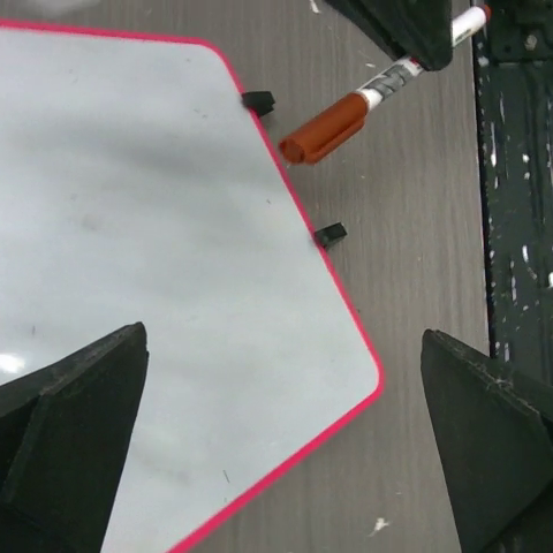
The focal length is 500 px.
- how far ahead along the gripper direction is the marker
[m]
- Roughly 0.081 metres ahead of the tips.
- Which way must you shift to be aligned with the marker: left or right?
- Pretty sure it's right.
